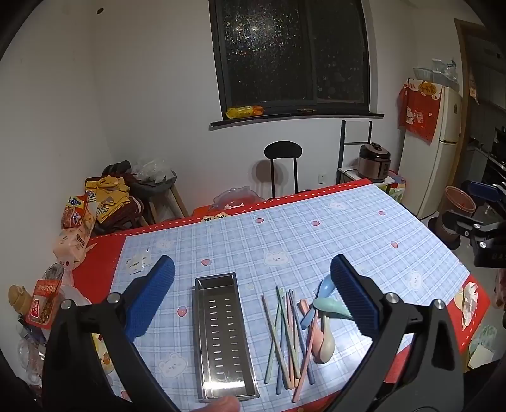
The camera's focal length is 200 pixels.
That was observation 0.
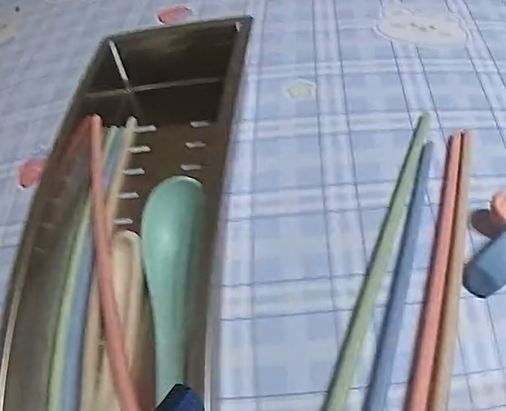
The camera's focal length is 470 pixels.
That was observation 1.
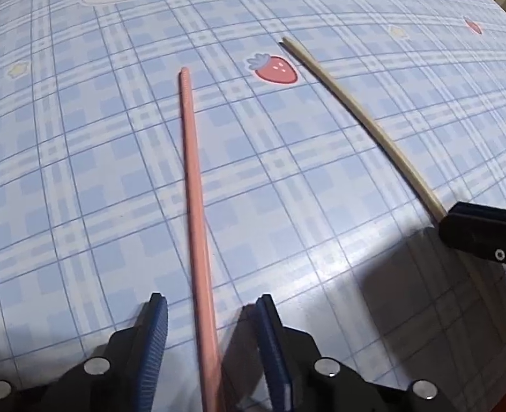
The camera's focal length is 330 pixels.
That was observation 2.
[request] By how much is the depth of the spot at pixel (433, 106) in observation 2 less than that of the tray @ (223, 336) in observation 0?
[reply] 13.6 centimetres
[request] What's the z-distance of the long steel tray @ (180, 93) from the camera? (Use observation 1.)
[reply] approx. 28.8 centimetres
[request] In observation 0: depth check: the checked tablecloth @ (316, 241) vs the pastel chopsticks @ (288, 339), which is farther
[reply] the checked tablecloth
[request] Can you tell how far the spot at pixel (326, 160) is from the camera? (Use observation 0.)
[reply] approx. 157.0 centimetres
